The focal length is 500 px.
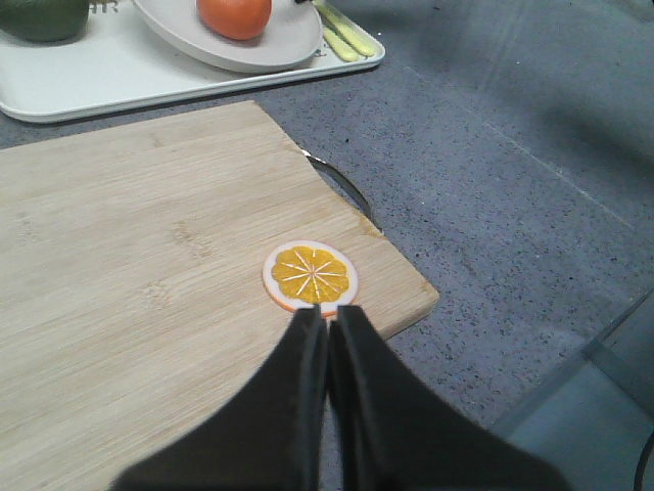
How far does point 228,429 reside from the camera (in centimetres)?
7.0

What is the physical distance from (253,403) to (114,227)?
0.26 metres

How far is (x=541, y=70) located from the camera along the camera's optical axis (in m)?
0.62

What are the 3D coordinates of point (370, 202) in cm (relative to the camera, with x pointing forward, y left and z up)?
(38.9, -3.3, 1.6)

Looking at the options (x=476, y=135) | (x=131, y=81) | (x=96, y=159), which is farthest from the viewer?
(x=476, y=135)

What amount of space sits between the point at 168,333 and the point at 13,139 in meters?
0.21

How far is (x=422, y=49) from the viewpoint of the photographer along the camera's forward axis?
23.93 inches

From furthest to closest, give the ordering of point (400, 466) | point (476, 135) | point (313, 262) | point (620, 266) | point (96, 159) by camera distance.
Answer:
point (476, 135)
point (620, 266)
point (96, 159)
point (313, 262)
point (400, 466)

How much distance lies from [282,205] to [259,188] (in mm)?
22

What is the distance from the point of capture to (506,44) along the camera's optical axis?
66.3cm

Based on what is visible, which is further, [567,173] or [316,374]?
[567,173]

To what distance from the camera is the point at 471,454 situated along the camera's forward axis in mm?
64

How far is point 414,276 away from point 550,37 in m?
0.55

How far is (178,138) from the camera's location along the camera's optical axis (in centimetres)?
37.9

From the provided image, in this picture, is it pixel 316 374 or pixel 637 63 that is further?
pixel 637 63

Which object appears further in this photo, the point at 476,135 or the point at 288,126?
the point at 476,135

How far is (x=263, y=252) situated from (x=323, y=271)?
40mm

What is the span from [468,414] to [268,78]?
33.4 cm

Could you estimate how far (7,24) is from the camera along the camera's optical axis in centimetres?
42.8

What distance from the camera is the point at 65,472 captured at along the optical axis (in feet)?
0.70

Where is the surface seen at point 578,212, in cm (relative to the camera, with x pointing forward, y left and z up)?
(42.7, -21.2, 0.9)

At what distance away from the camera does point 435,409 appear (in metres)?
0.07

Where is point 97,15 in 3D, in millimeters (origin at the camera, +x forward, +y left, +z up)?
(514, 234, 210)
